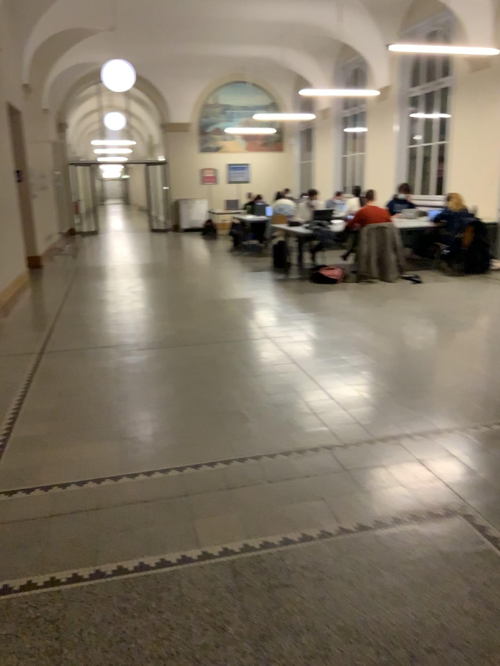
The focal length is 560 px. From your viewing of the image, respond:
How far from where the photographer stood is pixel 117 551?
2.20 m

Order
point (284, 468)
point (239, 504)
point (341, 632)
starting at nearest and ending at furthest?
point (341, 632) < point (239, 504) < point (284, 468)

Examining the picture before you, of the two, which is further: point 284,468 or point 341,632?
point 284,468

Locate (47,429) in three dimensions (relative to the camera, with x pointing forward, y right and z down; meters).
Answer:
(3.32, -1.20, 0.62)

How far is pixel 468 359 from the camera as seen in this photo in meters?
4.47

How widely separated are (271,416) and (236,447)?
0.46 metres

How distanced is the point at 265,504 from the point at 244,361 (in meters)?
2.07

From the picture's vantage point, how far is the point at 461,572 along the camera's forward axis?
6.76 ft

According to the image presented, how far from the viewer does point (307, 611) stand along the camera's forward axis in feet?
6.17

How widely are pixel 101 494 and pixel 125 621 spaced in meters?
0.84

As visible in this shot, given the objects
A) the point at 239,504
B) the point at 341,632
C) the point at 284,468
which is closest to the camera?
the point at 341,632

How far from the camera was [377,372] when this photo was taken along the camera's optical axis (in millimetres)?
4215

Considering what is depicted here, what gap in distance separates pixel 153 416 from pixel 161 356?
3.96 feet

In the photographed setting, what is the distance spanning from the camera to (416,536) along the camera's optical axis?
228cm

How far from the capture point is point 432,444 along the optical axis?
3.04 meters

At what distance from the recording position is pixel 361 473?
277 cm

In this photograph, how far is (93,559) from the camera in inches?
84.8

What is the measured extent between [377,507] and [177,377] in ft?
6.71

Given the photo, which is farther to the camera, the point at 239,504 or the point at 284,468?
the point at 284,468

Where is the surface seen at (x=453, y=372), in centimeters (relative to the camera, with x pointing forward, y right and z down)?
(418, 153, 35)

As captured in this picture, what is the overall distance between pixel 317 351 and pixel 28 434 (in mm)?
2423

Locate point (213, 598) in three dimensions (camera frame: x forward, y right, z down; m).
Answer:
(1.95, -0.12, 0.95)
